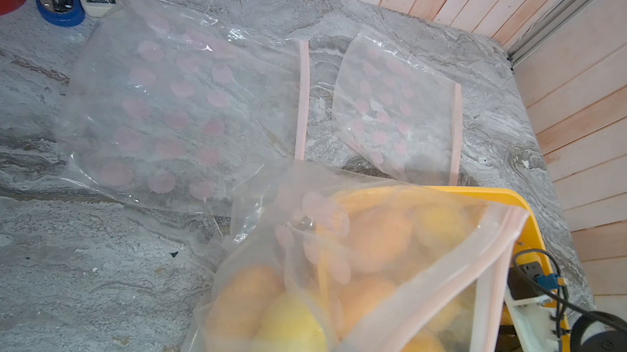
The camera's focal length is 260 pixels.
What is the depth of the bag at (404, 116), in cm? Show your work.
Physical span ≈ 24.5 cm
Edge pixels: (338, 74), (460, 153)
Span in pixels = √((460 - 338)² + (153 - 74)²) = 145 px
Depth = focal length · physical span / span in pixels = 260 · 24.5 / 145 = 43.9 cm
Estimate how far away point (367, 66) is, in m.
0.43
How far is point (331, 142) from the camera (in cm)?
36.9
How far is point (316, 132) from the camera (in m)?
0.37
